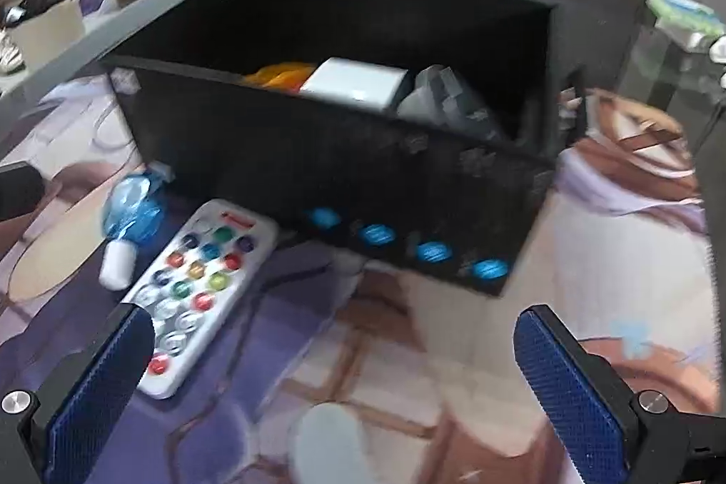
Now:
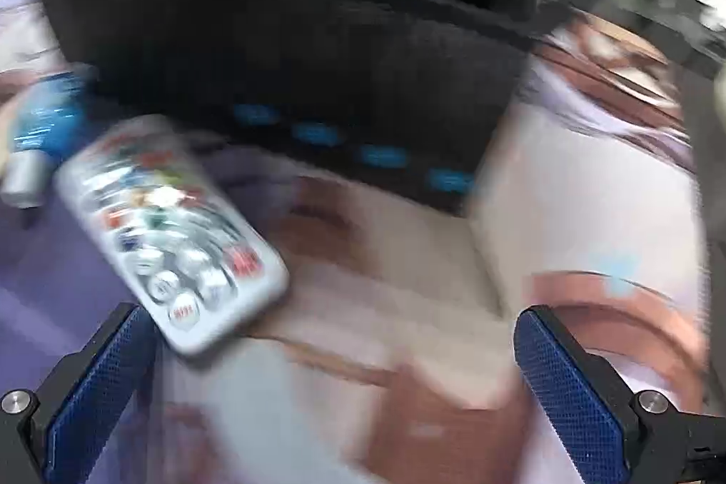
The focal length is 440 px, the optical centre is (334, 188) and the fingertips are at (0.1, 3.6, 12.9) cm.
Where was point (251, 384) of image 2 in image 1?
[322, 438]
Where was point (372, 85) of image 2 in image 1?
[420, 196]
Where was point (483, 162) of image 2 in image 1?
[518, 254]
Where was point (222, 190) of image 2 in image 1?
[293, 279]
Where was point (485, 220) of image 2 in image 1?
[519, 299]
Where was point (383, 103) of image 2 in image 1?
[428, 210]
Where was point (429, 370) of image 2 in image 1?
[473, 425]
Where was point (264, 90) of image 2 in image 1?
[325, 197]
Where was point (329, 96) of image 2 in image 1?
[384, 204]
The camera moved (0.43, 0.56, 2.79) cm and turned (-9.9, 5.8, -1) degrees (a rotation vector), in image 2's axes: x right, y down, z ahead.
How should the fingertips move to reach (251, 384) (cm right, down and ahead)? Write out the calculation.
In image 1: (322, 438)
Lens distortion: too large to triangulate
Depth ≈ 11.0 cm
Right of the camera ≈ -2.3 cm
Down from the camera ≈ 5.4 cm
Offset = (right, down, depth) − fingertips = (-2.3, 5.4, 11.0) − (0.1, 3.6, 12.9) = (-2.4, 1.8, -1.9) cm
Would the fingertips close on that exact spot? maybe
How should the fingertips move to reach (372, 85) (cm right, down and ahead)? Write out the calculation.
In image 1: (420, 196)
Lens distortion: small
Without the rotation = (420, 196) rotated by (9.9, -5.8, 1) degrees = (376, 121)
Parallax in y = 121 − 85 = 36 px
Pixels from centre = 121 − 188 = -67 px
Depth = (focal length × move down − pixels from centre × move ahead) ÷ parallax = (440 × 0.56 − (-67) × 2.79) ÷ 36 = (246.4 − (-186.93)) ÷ 36 = 433.33 ÷ 36 = 12.0 cm
Right of the camera = (x − centre x) × depth ÷ focal length = (372 − 334) × 12.0 ÷ 440 = 1.0 cm
Down from the camera = (y − centre y) × depth ÷ focal length = (85 − 188) × 12.0 ÷ 440 = -2.8 cm
Offset = (right, down, depth) − fingertips = (1.0, -2.8, 12.0) − (0.1, 3.6, 12.9) = (0.9, -6.4, -0.9) cm
Would the fingertips close on that exact spot? no
